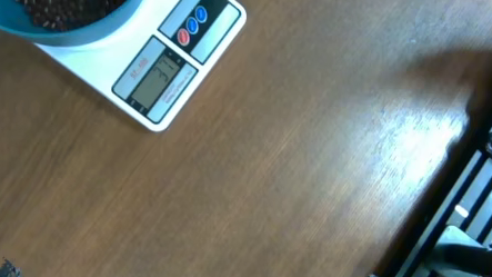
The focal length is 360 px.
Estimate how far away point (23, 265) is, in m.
0.34
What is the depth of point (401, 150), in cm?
36.9
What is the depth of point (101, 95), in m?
0.36
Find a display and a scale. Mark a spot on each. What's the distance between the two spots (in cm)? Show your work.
Display: pixel (152, 86), depth ≈ 34.4 cm
Scale: pixel (147, 65), depth ≈ 34.3 cm
Offset across the image ≈ 2.1 cm
Depth offset = 34.4 - 34.3 = 0.1 cm
Straight-line distance = √(offset across the image² + depth offset²) = √(2.1² + 0.1²) = 2.1 cm
